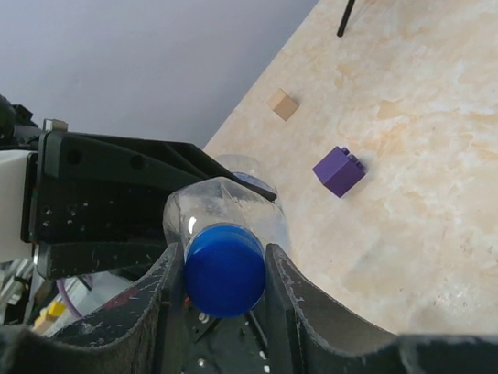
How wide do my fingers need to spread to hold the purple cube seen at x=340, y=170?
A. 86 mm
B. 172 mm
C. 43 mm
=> C
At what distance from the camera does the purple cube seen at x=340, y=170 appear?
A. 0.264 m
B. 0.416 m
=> B
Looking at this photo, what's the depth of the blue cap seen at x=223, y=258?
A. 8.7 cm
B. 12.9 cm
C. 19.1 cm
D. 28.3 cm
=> B
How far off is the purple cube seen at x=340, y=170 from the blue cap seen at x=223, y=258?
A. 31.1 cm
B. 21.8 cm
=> A
